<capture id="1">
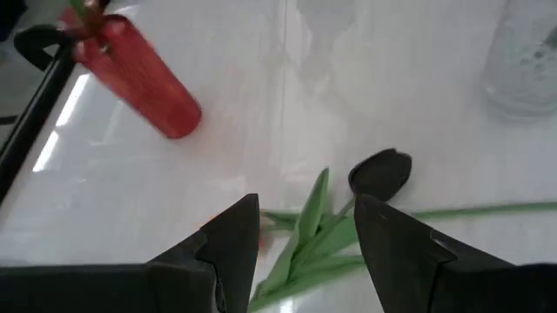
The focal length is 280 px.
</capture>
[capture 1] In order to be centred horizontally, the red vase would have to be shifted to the right.
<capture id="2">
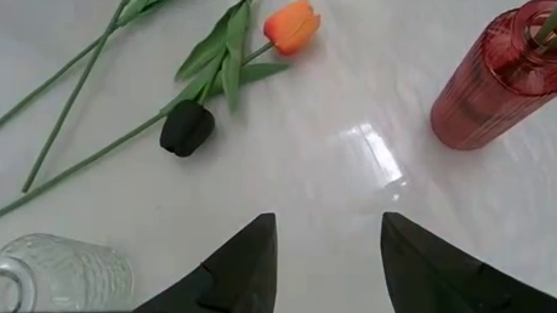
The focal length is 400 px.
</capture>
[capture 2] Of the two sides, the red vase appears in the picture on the right.
